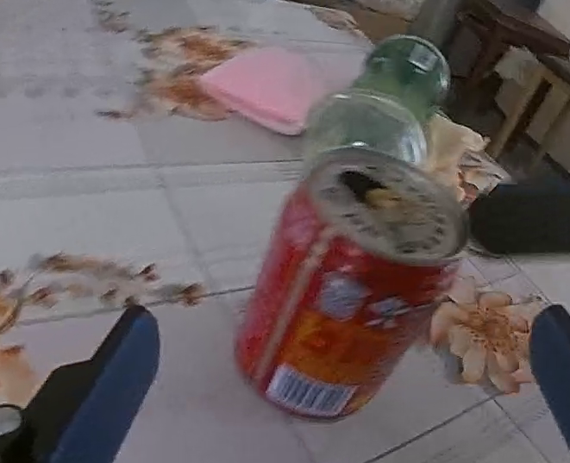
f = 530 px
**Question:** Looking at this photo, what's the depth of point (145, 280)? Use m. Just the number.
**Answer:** 0.222

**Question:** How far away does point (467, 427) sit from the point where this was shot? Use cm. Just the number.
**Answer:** 20.8

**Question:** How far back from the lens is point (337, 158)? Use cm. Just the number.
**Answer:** 17.9

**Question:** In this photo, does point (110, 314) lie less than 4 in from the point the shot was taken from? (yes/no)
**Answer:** No

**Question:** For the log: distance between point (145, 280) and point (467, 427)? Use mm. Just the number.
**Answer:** 151

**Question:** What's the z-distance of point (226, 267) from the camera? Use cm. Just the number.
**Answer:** 24.4

